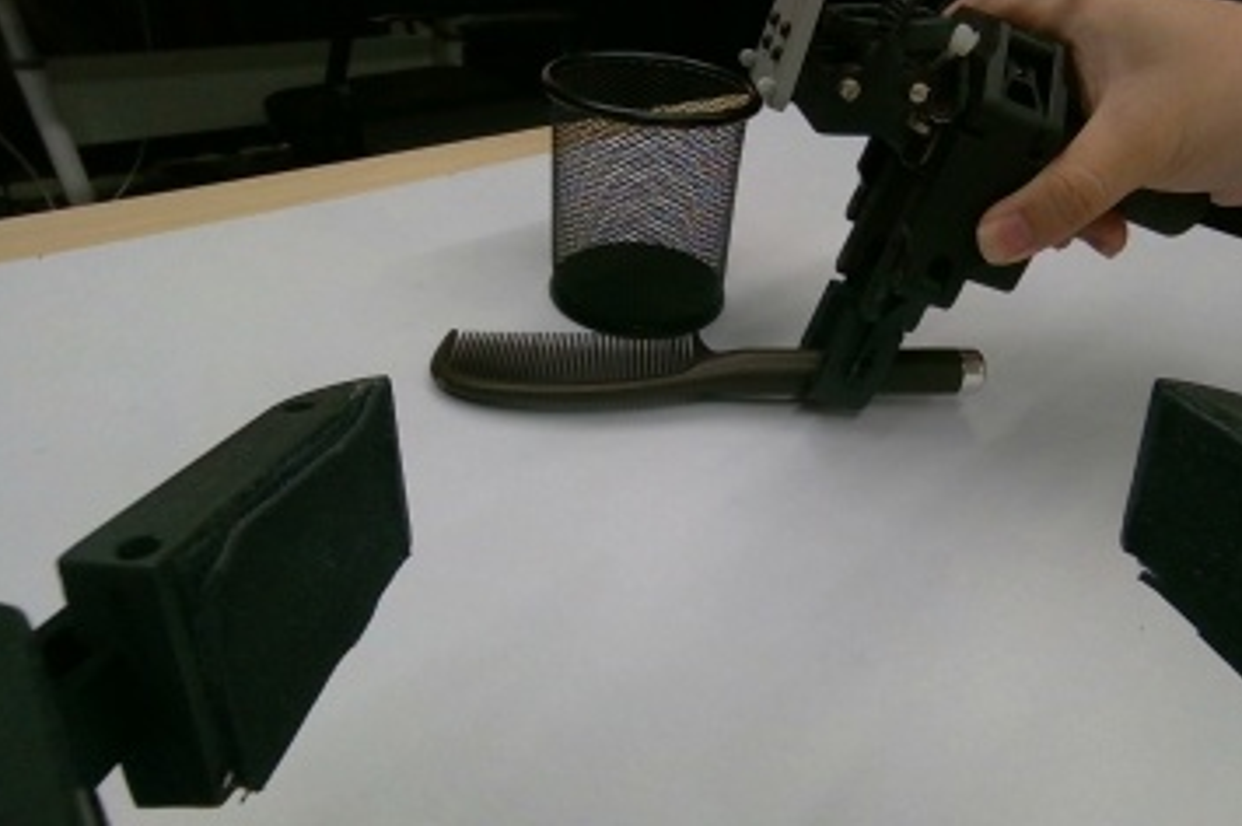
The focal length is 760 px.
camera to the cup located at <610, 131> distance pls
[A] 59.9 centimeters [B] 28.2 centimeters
B
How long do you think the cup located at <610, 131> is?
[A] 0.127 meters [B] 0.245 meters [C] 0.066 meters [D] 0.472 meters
A
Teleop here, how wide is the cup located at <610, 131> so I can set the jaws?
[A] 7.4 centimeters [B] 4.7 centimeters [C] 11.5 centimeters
A
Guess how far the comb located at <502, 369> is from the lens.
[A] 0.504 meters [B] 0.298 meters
B
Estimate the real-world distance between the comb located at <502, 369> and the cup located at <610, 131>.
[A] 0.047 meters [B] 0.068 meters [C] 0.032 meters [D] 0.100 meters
D
